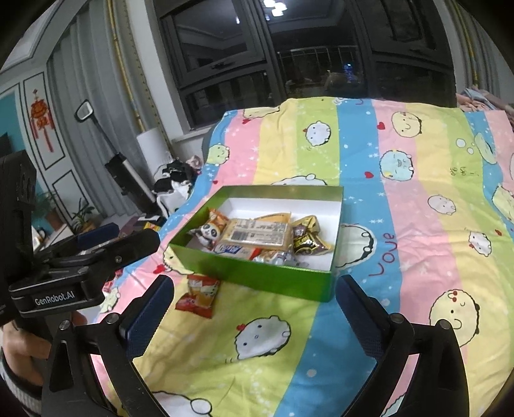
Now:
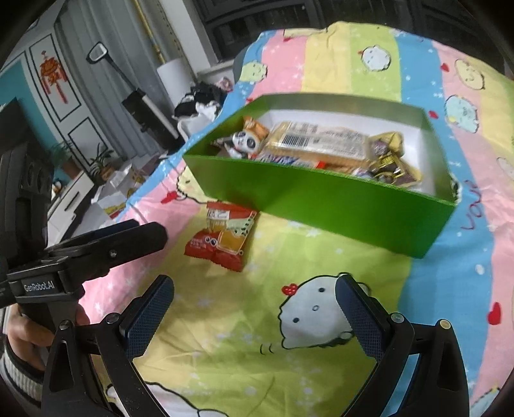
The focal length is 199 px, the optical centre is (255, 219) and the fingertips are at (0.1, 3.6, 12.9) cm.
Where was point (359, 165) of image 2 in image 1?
[280, 248]
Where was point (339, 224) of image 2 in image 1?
[268, 287]
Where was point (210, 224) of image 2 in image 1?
[190, 290]
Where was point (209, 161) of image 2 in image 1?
[186, 250]
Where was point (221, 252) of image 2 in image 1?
[198, 307]
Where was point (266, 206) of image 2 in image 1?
[224, 277]
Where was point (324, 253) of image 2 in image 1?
[262, 305]
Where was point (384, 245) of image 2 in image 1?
[300, 296]
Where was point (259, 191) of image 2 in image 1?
[219, 268]
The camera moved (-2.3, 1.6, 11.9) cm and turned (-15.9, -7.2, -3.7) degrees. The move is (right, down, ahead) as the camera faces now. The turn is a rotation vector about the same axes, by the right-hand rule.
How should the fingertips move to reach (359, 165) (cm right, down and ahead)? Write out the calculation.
Match in image 1: (280, 248)
Lens distortion: too large to triangulate
Depth ≈ 15.3 cm
Right of the camera ≈ 9.2 cm
Down from the camera ≈ -4.8 cm
From the fingertips = (right, down, depth) - fingertips = (9.2, -4.8, 15.3) - (0.1, 3.6, 12.9) = (9.1, -8.4, 2.4) cm
Would the fingertips close on that exact spot? no
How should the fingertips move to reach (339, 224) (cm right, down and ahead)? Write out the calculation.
Match in image 1: (268, 287)
Lens distortion: too large to triangulate
Depth ≈ 16.1 cm
Right of the camera ≈ 7.2 cm
Down from the camera ≈ 0.4 cm
From the fingertips = (right, down, depth) - fingertips = (7.2, 0.4, 16.1) - (0.1, 3.6, 12.9) = (7.1, -3.2, 3.2) cm
Would the fingertips close on that exact spot? no
